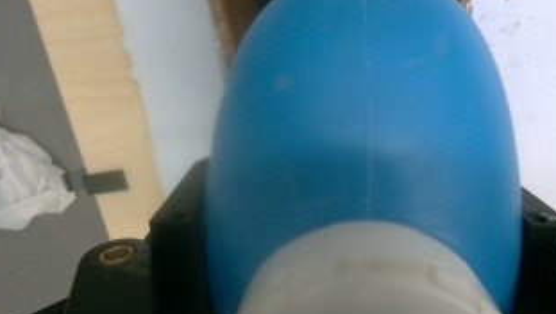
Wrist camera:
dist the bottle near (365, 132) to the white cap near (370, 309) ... 3.0 cm
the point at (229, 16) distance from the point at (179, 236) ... 11.5 cm
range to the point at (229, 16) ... 16.5 cm
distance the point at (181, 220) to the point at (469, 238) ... 5.4 cm
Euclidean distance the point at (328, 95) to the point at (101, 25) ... 33.5 cm
